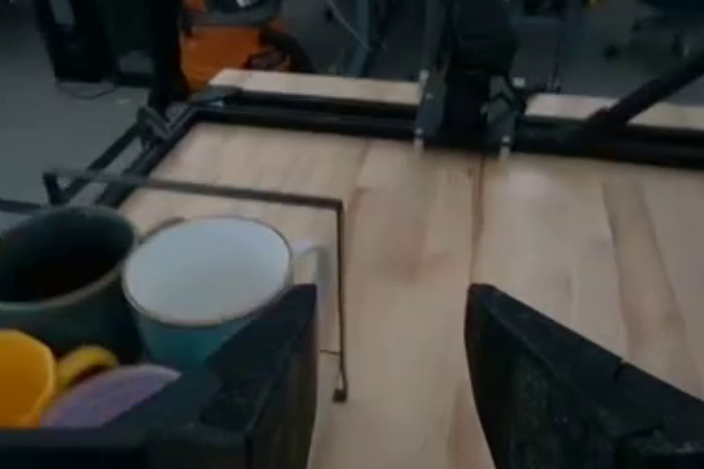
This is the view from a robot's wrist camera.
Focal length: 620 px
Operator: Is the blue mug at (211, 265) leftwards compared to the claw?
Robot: yep
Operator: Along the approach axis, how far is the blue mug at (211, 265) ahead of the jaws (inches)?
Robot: 9.4in
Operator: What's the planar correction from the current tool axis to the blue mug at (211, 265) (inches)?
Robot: left by 3.6in / down by 4.0in
